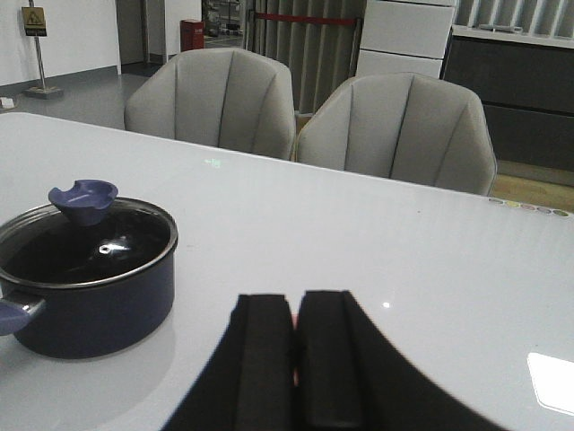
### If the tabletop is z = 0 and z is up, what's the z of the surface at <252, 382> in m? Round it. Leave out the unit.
0.27

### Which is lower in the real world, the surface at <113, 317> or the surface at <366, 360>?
surface at <113, 317>

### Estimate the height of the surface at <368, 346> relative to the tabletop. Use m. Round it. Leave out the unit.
0.27

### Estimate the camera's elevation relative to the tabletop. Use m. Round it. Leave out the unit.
0.34

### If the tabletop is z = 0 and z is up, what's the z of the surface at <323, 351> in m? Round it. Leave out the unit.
0.26

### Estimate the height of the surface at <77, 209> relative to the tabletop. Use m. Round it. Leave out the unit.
0.14

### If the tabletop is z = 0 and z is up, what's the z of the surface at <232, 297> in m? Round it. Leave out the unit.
0.00

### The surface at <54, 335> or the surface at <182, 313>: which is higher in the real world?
surface at <54, 335>

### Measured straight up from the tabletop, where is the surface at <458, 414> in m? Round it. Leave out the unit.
0.27

